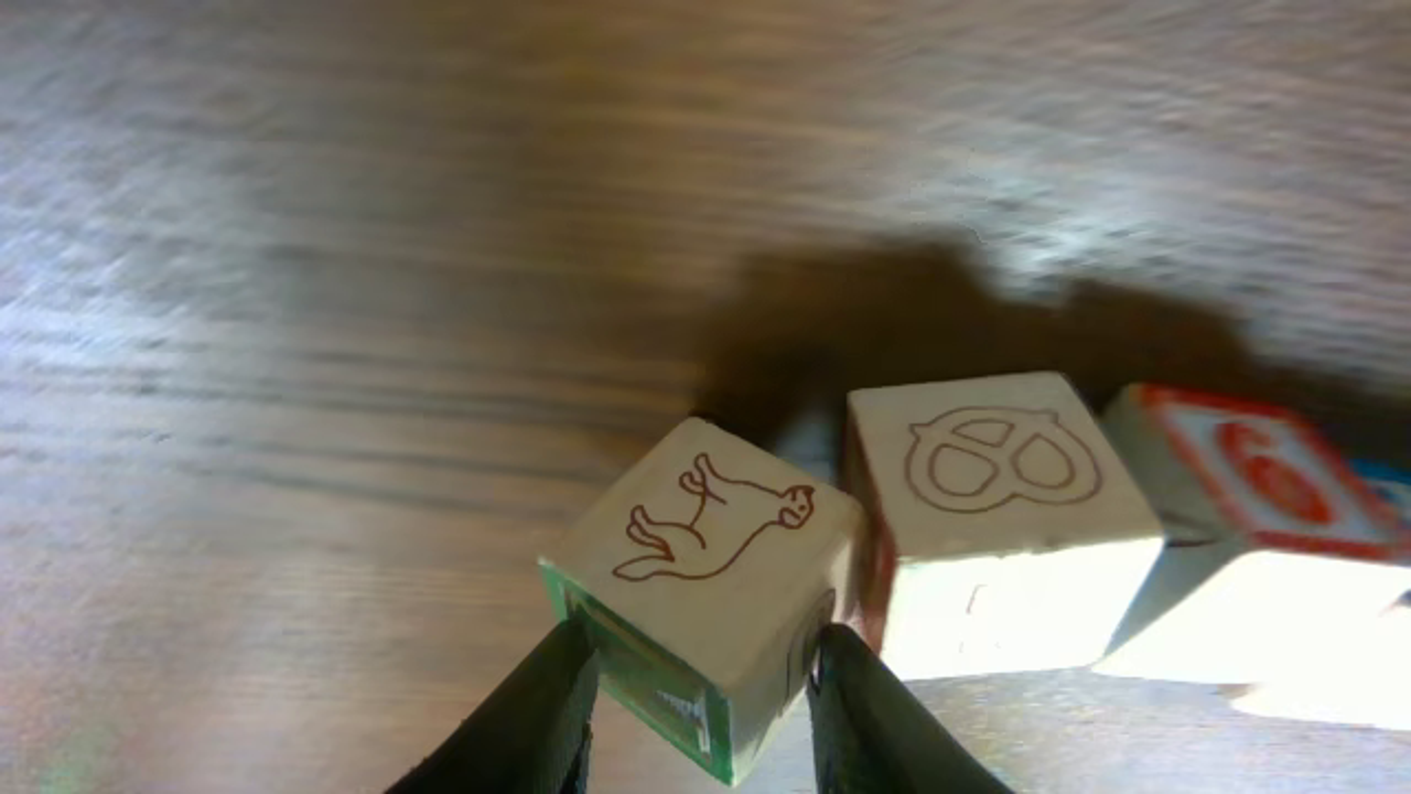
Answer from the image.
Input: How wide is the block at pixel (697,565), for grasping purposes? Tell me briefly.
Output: About 1.3in, judging by the image.
